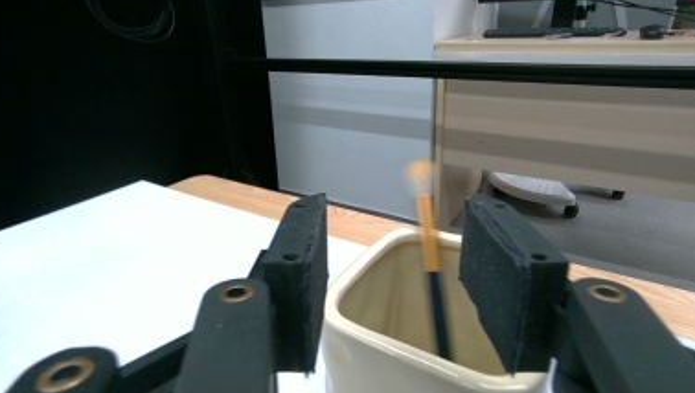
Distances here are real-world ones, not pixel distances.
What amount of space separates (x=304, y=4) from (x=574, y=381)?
161.4cm

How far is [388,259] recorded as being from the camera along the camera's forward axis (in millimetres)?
184

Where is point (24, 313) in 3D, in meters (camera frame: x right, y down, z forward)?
(-0.258, 0.093, 0.325)

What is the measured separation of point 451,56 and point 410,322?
1.206m

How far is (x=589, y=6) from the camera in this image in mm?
1513

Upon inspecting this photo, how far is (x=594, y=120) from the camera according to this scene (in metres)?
1.130

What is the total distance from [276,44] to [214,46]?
0.304 metres

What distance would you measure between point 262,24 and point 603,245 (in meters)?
1.501

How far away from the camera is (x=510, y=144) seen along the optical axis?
4.269 feet

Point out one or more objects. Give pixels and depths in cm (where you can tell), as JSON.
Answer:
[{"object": "cup", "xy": [414, 375], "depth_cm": 12.1}, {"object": "stick", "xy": [427, 223]}]

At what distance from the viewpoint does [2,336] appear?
0.989 ft

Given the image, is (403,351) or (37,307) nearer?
(403,351)

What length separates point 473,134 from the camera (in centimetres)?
135.8

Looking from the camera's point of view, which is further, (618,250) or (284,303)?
(618,250)

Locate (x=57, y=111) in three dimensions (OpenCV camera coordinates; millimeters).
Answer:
(-847, -250, 1196)

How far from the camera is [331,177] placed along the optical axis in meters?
1.743

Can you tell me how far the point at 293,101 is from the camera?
1721 mm
